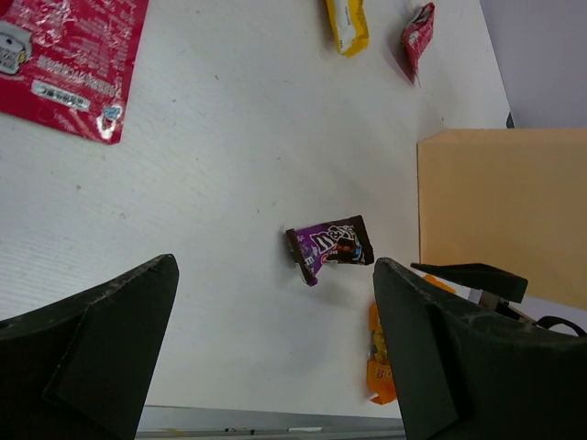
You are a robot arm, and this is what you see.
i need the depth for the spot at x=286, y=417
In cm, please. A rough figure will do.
Around 43 cm.

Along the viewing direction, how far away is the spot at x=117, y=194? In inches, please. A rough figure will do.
Around 10 in.

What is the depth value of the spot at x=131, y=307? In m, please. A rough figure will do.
Around 0.11 m.

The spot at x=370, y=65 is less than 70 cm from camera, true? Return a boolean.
True

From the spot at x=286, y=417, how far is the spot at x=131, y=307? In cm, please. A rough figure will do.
Around 38 cm.

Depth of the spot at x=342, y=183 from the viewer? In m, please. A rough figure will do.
Around 0.42 m.

